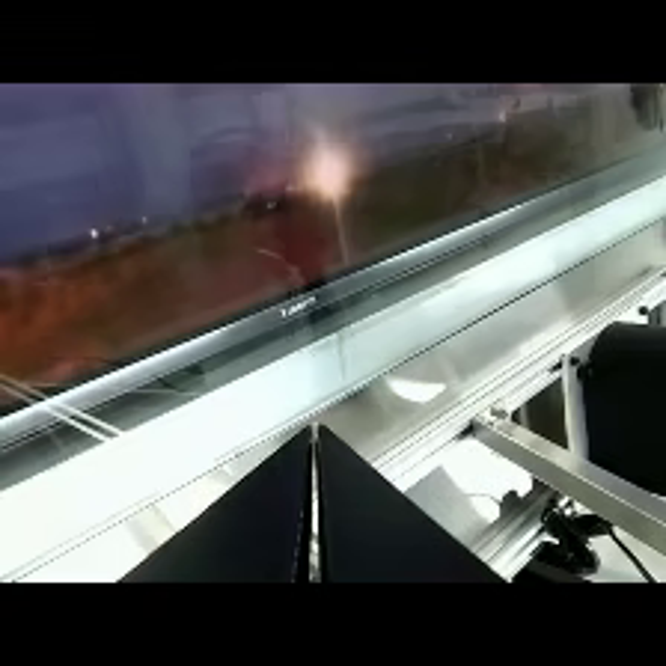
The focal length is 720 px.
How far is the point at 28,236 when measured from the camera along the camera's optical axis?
0.304 metres

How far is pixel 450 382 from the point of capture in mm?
502

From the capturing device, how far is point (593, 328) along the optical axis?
24.00 inches

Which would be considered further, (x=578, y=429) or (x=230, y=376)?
(x=578, y=429)

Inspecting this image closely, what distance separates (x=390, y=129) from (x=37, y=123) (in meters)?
0.217

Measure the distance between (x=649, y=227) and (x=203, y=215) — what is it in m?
0.496

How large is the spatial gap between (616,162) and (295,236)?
14.53 inches

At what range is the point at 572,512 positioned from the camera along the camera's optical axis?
0.591 m

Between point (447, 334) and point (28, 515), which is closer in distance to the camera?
point (28, 515)

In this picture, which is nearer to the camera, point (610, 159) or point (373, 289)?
point (373, 289)

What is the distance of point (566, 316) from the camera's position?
1.961 feet

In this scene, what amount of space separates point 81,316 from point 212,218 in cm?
8.4

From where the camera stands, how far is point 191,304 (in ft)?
1.187

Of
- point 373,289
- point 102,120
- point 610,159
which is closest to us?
point 102,120

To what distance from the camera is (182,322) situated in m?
0.360

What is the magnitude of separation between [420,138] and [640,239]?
12.75 inches

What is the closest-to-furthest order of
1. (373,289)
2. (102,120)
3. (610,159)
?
(102,120), (373,289), (610,159)

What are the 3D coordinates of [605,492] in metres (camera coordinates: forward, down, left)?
(0.395, 0.082, -0.163)

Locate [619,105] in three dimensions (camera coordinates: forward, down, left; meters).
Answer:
(0.611, -0.205, -0.265)

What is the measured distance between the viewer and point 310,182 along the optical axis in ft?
1.317

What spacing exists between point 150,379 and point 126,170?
0.100 m

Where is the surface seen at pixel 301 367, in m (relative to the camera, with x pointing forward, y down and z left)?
(0.410, 0.013, 0.005)

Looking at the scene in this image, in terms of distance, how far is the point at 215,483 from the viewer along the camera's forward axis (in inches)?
14.75
